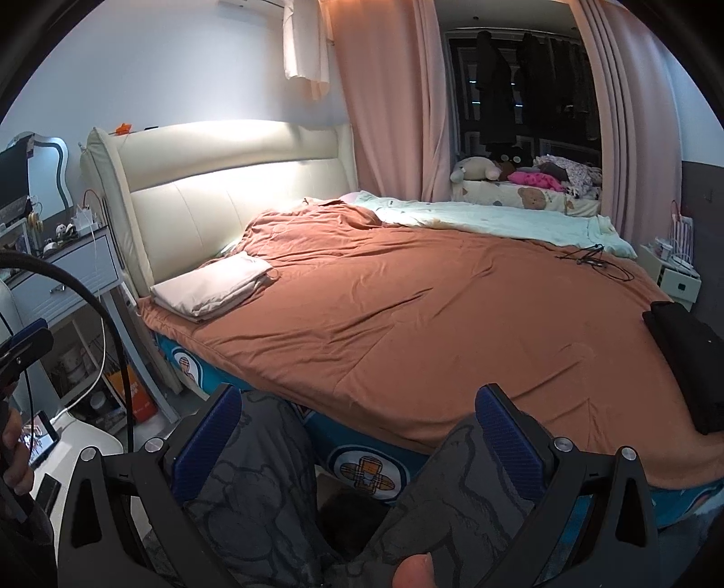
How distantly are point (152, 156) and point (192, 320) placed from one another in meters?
0.917

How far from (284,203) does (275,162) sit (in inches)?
11.38

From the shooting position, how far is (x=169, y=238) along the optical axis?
99.2cm

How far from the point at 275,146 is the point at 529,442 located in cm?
187.9

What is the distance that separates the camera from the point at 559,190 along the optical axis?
1266 mm

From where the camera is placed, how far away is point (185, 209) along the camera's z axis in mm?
1047

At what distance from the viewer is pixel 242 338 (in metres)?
0.514

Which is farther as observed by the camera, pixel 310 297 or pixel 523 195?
pixel 523 195

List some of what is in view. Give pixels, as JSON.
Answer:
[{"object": "folded black garment", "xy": [688, 358]}]

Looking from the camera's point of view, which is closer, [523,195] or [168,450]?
[168,450]

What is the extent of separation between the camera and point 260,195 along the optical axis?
1.434 meters

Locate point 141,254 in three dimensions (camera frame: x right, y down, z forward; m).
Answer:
(-0.791, -0.195, 0.784)

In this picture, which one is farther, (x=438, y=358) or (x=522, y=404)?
(x=438, y=358)

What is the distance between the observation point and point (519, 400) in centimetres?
31.7

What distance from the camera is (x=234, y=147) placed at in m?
1.246

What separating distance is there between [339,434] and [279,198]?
1.502 m

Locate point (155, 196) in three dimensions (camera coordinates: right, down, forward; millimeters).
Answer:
(-885, -490, 914)

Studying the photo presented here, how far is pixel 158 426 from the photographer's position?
775 millimetres
